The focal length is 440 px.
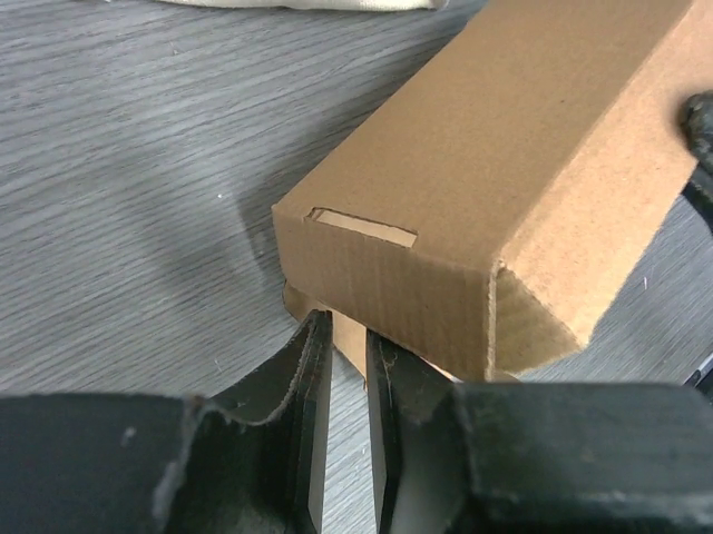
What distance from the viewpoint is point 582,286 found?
3.19 inches

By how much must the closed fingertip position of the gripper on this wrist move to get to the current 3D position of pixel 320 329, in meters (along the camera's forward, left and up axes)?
(-0.025, 0.007, 0.001)

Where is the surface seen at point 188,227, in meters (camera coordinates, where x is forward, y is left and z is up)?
(0.154, 0.060, 0.015)

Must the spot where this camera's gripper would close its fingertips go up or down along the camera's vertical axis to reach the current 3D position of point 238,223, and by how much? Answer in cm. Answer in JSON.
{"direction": "up", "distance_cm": 3.5}

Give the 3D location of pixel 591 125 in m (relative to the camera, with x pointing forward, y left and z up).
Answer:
(0.092, -0.049, 0.031)

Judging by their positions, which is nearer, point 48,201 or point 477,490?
point 477,490

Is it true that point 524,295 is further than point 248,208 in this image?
No

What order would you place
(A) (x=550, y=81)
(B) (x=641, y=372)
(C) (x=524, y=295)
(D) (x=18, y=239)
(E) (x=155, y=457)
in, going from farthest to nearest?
1. (B) (x=641, y=372)
2. (D) (x=18, y=239)
3. (A) (x=550, y=81)
4. (C) (x=524, y=295)
5. (E) (x=155, y=457)

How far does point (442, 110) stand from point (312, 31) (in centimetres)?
7.6

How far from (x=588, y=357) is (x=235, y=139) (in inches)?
9.47

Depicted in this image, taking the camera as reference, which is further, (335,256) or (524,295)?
(335,256)

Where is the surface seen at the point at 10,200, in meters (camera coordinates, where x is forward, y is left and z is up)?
(0.130, 0.104, 0.021)

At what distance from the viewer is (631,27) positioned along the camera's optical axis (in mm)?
113

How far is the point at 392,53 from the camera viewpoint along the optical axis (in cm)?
18.9

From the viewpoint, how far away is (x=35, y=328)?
13.5cm

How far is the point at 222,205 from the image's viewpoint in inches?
6.28

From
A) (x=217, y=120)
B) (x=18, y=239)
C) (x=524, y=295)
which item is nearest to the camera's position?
(x=524, y=295)

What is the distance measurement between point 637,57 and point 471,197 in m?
0.05

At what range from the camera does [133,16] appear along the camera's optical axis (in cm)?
14.2

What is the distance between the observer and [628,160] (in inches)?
3.57

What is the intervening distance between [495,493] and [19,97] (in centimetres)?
16.3

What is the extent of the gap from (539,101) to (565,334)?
6.1 centimetres

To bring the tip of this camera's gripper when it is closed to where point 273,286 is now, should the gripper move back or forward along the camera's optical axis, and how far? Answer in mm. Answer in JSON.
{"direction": "forward", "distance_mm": 22}

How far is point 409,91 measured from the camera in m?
0.15

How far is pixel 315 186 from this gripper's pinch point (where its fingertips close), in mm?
47

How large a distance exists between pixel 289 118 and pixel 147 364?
4.10 inches

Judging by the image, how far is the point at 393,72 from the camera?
0.624 ft
